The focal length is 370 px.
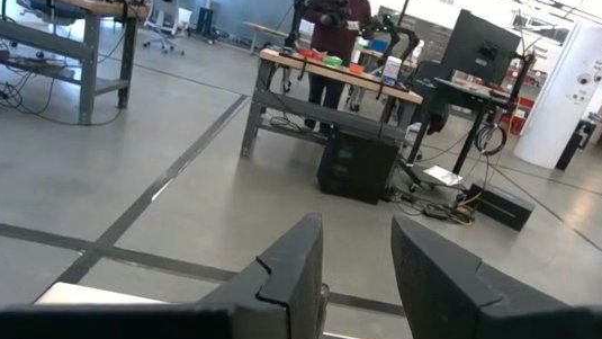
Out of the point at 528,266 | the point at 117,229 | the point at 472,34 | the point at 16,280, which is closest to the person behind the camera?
the point at 16,280

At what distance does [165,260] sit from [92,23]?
1.764 meters

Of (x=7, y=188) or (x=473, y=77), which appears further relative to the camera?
(x=473, y=77)

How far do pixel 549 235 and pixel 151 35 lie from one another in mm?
5738

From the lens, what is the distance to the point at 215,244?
5.874 feet

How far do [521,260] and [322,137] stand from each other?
5.407 ft

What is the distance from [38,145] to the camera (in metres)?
2.244

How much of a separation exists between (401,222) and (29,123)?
118.13 inches

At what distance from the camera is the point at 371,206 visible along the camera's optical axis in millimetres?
2567

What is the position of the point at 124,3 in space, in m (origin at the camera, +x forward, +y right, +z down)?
(2.661, -1.258, -1.183)

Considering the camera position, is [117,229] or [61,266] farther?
[117,229]

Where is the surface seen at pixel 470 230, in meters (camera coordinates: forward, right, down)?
(2.591, 1.247, 0.446)

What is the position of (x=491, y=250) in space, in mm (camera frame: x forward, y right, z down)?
(2386, 1291, 550)

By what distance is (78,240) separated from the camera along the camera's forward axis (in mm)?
1604

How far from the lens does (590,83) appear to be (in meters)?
4.617

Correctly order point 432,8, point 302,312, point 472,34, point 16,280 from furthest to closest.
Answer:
1. point 432,8
2. point 472,34
3. point 16,280
4. point 302,312

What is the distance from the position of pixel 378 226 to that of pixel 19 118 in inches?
96.74

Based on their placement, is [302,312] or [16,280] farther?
[16,280]

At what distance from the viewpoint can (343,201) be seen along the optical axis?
2.540 meters

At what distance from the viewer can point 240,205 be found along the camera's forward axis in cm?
218.2

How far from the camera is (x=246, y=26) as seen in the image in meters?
5.397

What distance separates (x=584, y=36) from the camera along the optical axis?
4.487 metres

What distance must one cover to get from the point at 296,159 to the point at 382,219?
929 millimetres
